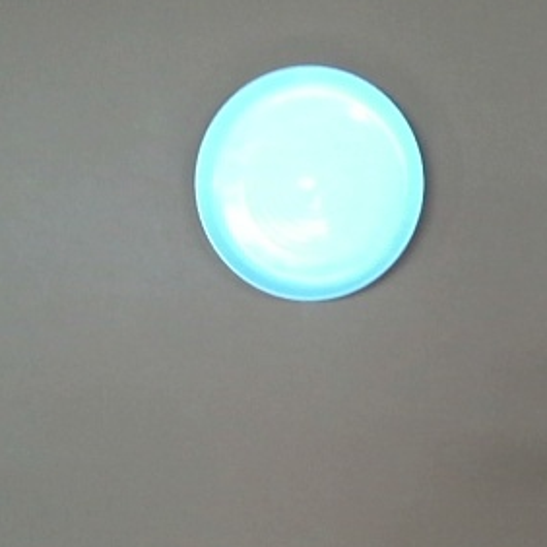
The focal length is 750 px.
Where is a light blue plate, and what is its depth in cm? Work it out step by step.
Location: (311, 171)
Edge pixels: (308, 66), (308, 299)
Apparent size = 299 - 66 = 233 px
Physical size: about 18.6 cm
Depth = focal length * physical size / apparent size = 750 * 18.6 / 233 = 59.9 cm
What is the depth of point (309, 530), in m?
0.656
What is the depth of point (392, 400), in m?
0.639
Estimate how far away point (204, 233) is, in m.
0.633
